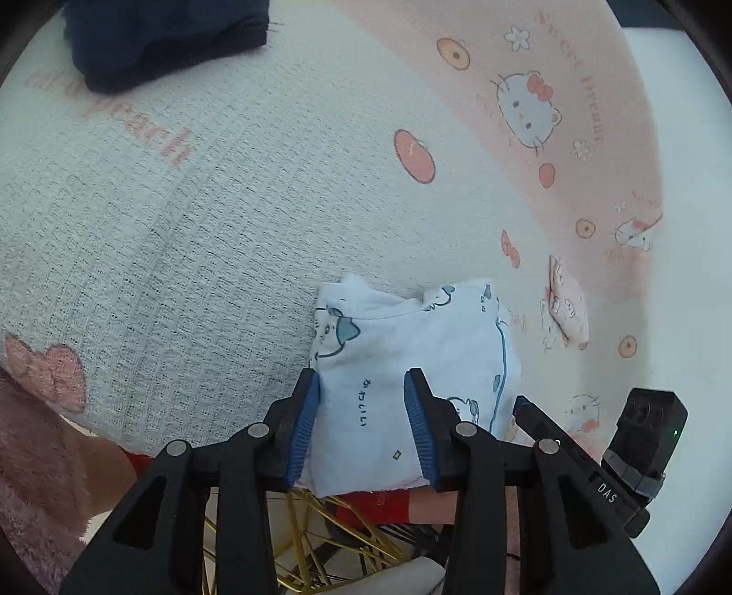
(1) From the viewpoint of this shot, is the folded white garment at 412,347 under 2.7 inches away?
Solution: no
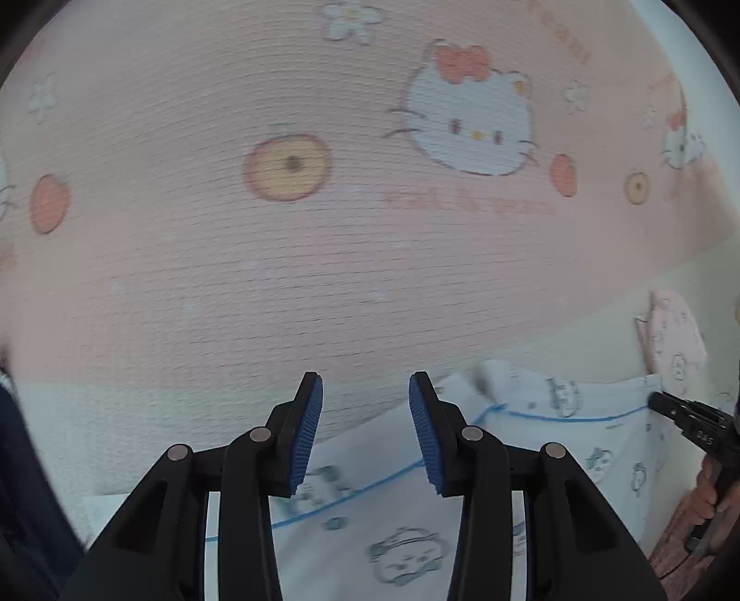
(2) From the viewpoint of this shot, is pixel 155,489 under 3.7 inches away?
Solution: yes
